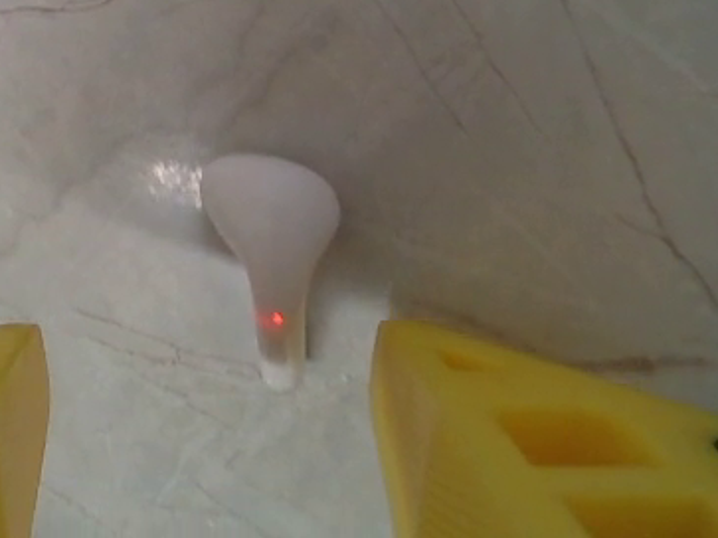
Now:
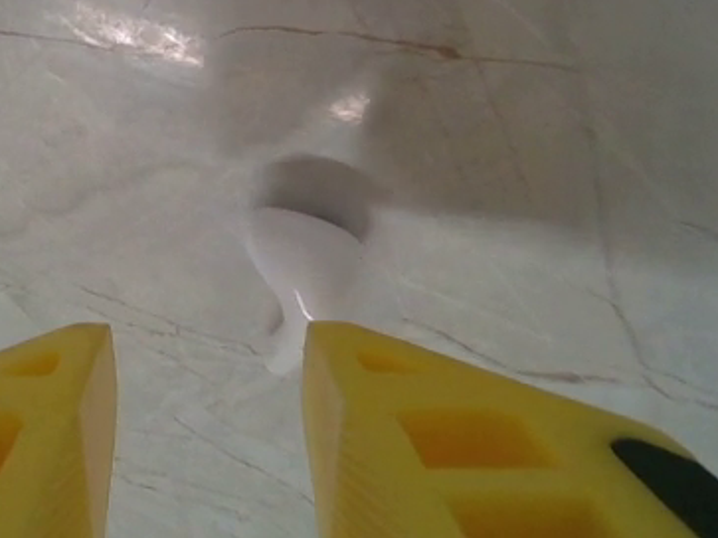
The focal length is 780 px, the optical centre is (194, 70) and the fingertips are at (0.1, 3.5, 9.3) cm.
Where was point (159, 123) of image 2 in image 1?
[116, 86]
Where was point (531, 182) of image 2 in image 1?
[510, 77]
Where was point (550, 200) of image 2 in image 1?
[541, 97]
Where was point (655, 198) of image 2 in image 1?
[668, 67]
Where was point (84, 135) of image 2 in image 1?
[53, 116]
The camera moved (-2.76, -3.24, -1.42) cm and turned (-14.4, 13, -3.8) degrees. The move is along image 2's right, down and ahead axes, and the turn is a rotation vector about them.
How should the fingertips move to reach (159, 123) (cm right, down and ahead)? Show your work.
In image 1: (116, 86)
Lens distortion: small
Corrected for the turn = (116, 86) rotated by (14.4, -13, 3.8) degrees = (-70, -130)
Disparity in y = -130 − 123 = -253 px
Pixels from centre = -130 − 70 = -200 px
Depth = (focal length × move down − pixels from centre × move ahead) ÷ disparity = (780 × (-3.24) − (-200) × (-1.42)) ÷ (-253) = (-2527.2 − 284) ÷ (-253) = -2811.2 ÷ (-253) = 11.1 cm
Right of the camera = (x − centre x) × depth ÷ focal length = (159 − 194) × 11.1 ÷ 780 = -0.5 cm
Down from the camera = (y − centre y) × depth ÷ focal length = (123 − 70) × 11.1 ÷ 780 = 0.8 cm
Offset = (right, down, depth) − fingertips = (-0.5, 0.8, 11.1) − (0.1, 3.5, 9.3) = (-0.6, -2.7, 1.8) cm
If I closed now, would that point be between the fingertips? no
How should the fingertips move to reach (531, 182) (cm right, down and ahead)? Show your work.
In image 1: (510, 77)
Lens distortion: small
Corrected for the turn = (510, 77) rotated by (14.4, -13, 3.8) degrees = (328, -103)
Disparity in y = -103 − 182 = -285 px
Pixels from centre = -103 − 70 = -173 px
Depth = (focal length × move down − pixels from centre × move ahead) ÷ disparity = (780 × (-3.24) − (-173) × (-1.42)) ÷ (-285) = (-2527.2 − 245.66) ÷ (-285) = -2772.86 ÷ (-285) = 9.7 cm
Right of the camera = (x − centre x) × depth ÷ focal length = (531 − 194) × 9.7 ÷ 780 = 4.2 cm
Down from the camera = (y − centre y) × depth ÷ focal length = (182 − 70) × 9.7 ÷ 780 = 1.4 cm
Offset = (right, down, depth) − fingertips = (4.2, 1.4, 9.7) − (0.1, 3.5, 9.3) = (4.1, -2.1, 0.4) cm
If I closed now, would that point be between the fingertips? maybe
